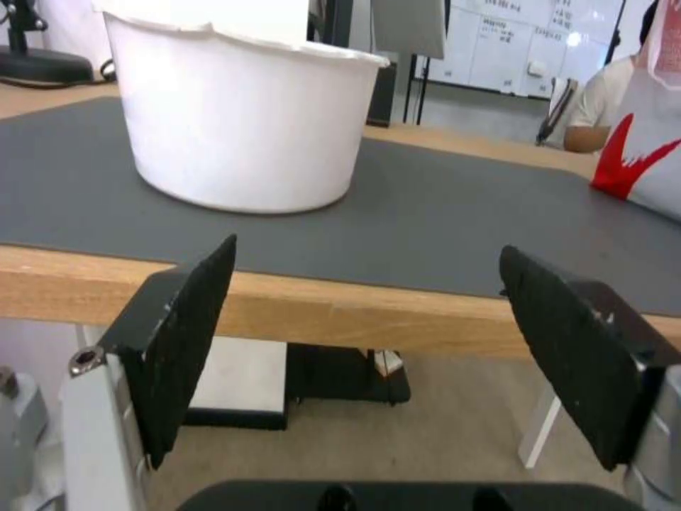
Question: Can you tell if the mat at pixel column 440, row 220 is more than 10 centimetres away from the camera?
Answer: Yep

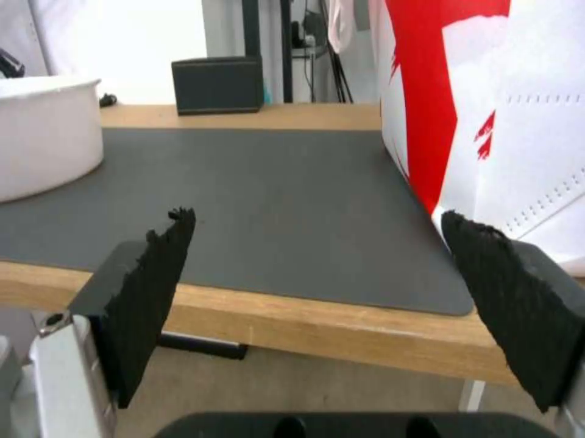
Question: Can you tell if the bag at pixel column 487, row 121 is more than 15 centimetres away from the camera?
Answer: Yep

